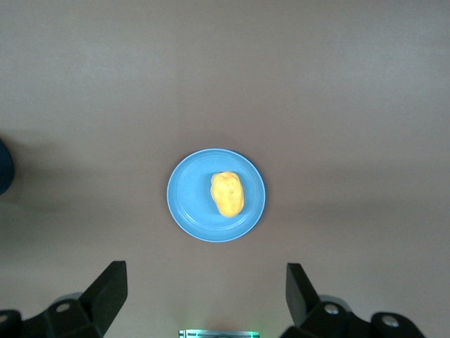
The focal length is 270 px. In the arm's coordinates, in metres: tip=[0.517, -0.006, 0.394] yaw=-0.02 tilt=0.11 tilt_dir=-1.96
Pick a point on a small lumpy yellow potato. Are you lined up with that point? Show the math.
Small lumpy yellow potato: pixel (227, 191)
Spot straight below the gripper: (226, 158)
Gap right in the picture ≈ 0.002 m
Gap up in the picture ≈ -0.055 m
Picture right, in the arm's axes = (cos(yaw), sin(yaw)) = (cos(-0.02), sin(-0.02)) = (1.000, -0.020)
Picture up, in the arm's axes = (-sin(yaw), cos(yaw)) = (0.020, 1.000)
Move = gap right * picture right + gap up * picture up = 0.002 * (1.000, -0.020) + (-0.055) * (0.020, 1.000) = (0.001, -0.055) m
Target = tip + move = (0.517, -0.006) + (0.001, -0.055) = (0.518, -0.061) m
Length of the move = sqrt(0.001^2 + (-0.055)^2) = 0.055 m
Lined up (within 0.02 m)? 0.055 >= 0.02, so no
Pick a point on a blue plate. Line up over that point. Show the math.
Blue plate: pixel (193, 208)
Spot straight below the gripper: (226, 158)
Gap right in the picture ≈ -0.072 m
Gap up in the picture ≈ -0.104 m
Picture right, in the arm's axes = (cos(yaw), sin(yaw)) = (cos(-0.02), sin(-0.02)) = (1.000, -0.020)
Picture up, in the arm's axes = (-sin(yaw), cos(yaw)) = (0.020, 1.000)
Move = gap right * picture right + gap up * picture up = -0.072 * (1.000, -0.020) + (-0.104) * (0.020, 1.000) = (-0.074, -0.103) m
Target = tip + move = (0.517, -0.006) + (-0.074, -0.103) = (0.443, -0.109) m
Length of the move = sqrt((-0.074)^2 + (-0.103)^2) = 0.127 m
Lined up to begin with (within 0.02 m)? 0.127 >= 0.02, so no
